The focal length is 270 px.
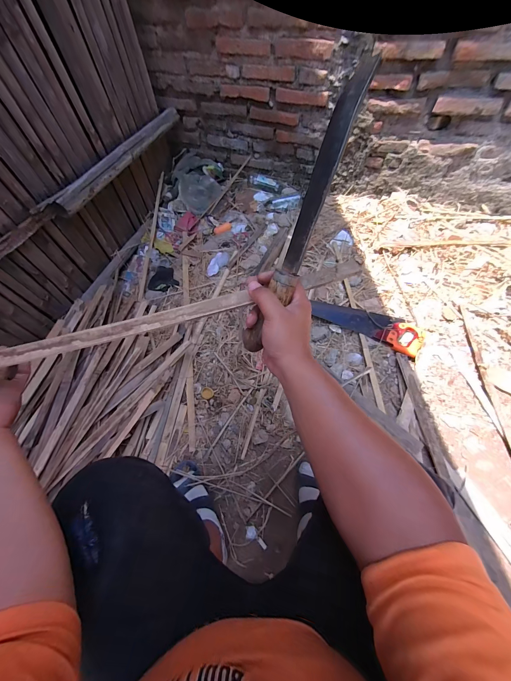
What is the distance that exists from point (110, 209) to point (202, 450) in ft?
3.076

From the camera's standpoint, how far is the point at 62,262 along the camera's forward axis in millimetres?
898

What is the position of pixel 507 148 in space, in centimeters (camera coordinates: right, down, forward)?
(96.0, -73.1, 103.1)

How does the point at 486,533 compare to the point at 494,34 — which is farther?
the point at 494,34

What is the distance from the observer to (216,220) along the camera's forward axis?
1.227m

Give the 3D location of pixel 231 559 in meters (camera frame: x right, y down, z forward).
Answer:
(-0.061, 0.552, 0.682)

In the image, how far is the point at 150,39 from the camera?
1049mm

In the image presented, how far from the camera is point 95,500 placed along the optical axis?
37.7cm

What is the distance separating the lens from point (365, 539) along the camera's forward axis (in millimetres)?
258

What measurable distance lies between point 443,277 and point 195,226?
1023 mm

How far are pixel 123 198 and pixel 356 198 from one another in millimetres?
1011

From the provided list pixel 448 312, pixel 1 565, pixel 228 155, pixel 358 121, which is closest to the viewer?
pixel 1 565

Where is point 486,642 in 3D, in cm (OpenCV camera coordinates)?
(15.2, 19.8, 17.8)

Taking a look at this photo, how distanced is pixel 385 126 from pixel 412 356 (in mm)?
908

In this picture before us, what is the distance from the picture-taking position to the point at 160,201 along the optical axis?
1.230 metres

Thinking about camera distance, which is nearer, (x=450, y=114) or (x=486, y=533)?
(x=486, y=533)

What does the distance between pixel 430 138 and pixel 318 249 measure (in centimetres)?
61.0

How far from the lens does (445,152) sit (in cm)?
108.0

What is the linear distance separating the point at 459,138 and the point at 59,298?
5.220ft

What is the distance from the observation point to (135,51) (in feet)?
3.199

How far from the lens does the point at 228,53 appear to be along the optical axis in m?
1.010

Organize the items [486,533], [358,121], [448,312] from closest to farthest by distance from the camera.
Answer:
[486,533], [448,312], [358,121]

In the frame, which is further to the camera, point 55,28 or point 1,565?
point 55,28
